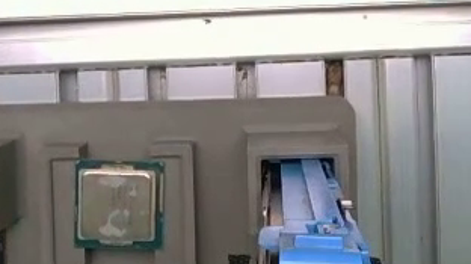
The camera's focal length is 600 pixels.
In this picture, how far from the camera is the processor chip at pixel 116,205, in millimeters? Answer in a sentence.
The estimated depth of the processor chip at pixel 116,205 from the camera is 249 millimeters.
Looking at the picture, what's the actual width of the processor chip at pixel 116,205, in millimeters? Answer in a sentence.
Measured across, the processor chip at pixel 116,205 comes to 37 millimeters.
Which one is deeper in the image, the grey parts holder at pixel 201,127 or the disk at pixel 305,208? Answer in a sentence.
From the camera's viewpoint, the farther of the disk at pixel 305,208 and the grey parts holder at pixel 201,127 is the grey parts holder.
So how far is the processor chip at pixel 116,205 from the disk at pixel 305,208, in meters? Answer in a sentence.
The distance of the processor chip at pixel 116,205 from the disk at pixel 305,208 is about 0.110 meters.
